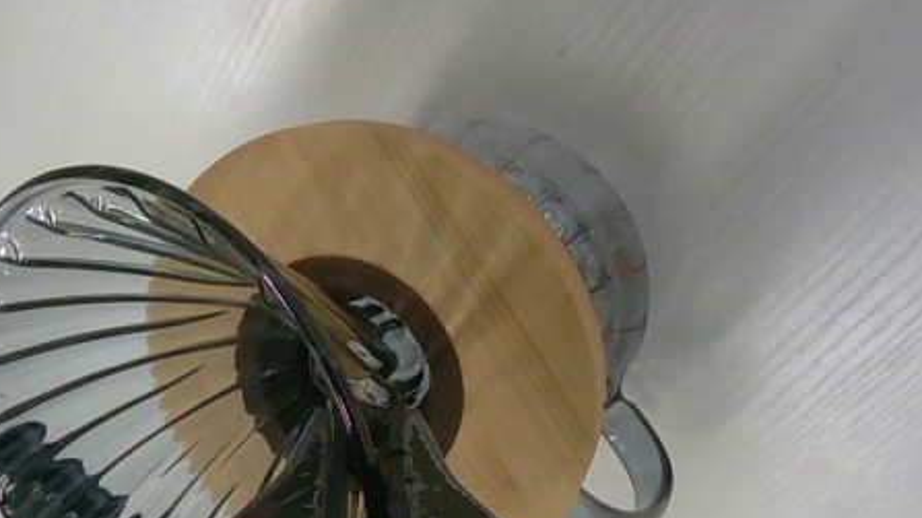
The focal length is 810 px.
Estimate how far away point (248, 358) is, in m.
0.198
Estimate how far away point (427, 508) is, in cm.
9.5
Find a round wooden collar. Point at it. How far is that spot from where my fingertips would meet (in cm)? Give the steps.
Where the fingertips would meet: pixel (375, 426), depth ≈ 14.9 cm
Round wooden collar: pixel (380, 211), depth ≈ 17.5 cm
Forward = object depth - fingertip depth = 17.5 - 14.9 = 2.6 cm
Right of the fingertips ≈ 0.0 cm
Down from the fingertips ≈ -4.3 cm
Straight-line distance = √(forward² + right² + down²) = √(2.6² + 0.0² + (-4.3)²) = 5.0 cm
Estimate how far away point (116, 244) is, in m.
0.159
